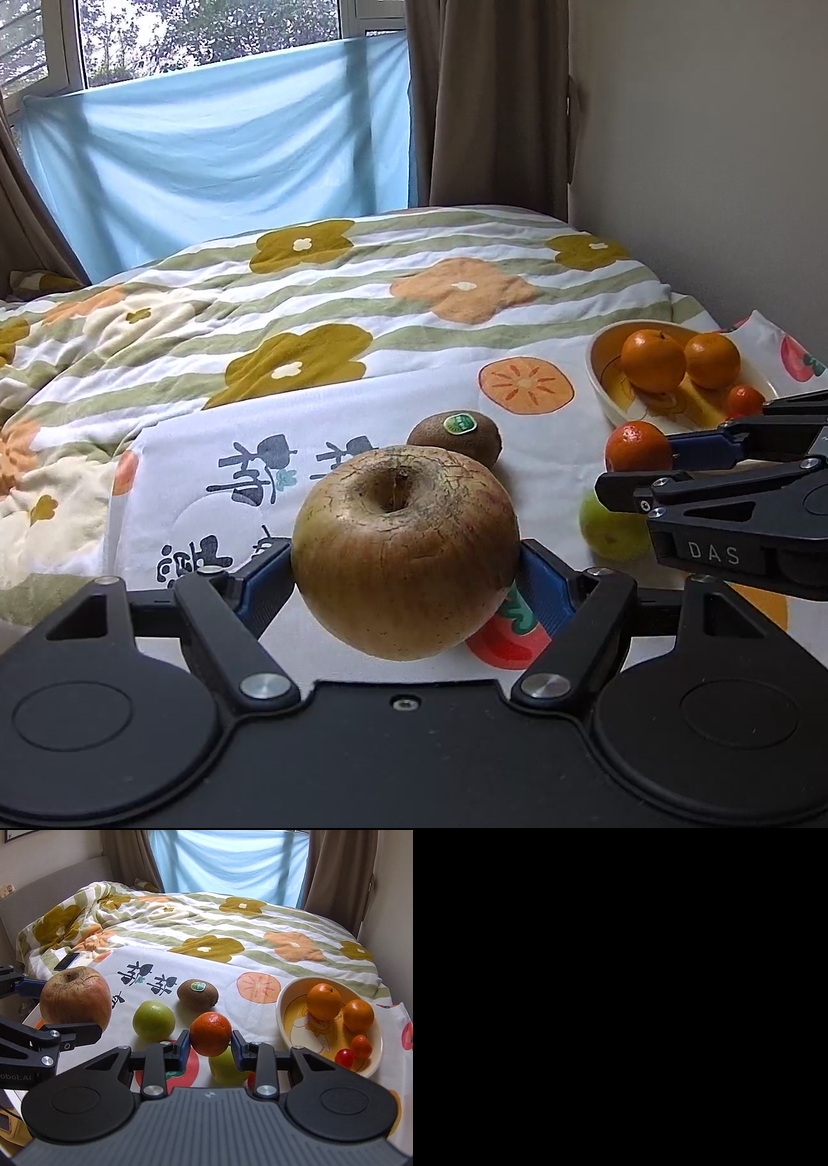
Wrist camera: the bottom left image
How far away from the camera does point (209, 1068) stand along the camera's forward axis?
22.5 cm

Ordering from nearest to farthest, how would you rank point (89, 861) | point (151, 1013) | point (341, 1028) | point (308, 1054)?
point (308, 1054) → point (151, 1013) → point (341, 1028) → point (89, 861)

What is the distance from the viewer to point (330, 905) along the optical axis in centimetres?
111.7

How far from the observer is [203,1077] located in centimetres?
21.6

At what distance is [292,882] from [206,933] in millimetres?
972

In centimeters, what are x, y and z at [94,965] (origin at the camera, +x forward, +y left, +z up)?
(37.0, 25.1, 5.1)

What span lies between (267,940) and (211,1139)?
0.852 meters

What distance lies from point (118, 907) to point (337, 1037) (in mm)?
1240

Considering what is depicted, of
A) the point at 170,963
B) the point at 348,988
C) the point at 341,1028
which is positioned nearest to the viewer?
the point at 341,1028

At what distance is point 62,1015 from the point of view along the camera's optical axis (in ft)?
0.363

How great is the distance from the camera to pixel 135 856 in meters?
1.308

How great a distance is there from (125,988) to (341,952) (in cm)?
94.6

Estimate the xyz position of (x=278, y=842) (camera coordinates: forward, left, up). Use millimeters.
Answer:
(1069, -529, 1107)

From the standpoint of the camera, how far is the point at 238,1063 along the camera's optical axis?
0.099m

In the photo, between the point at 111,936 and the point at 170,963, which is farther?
the point at 111,936

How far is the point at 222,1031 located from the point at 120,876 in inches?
73.85

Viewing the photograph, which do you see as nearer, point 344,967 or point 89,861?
point 344,967

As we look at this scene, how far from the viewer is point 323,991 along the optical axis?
25.4cm

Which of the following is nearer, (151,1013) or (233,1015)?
(151,1013)

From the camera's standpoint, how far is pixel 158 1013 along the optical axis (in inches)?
9.26

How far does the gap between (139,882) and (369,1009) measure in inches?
72.42

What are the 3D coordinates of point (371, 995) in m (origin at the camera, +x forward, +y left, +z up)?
(0.554, -0.638, -0.024)

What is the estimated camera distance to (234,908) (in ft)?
3.531
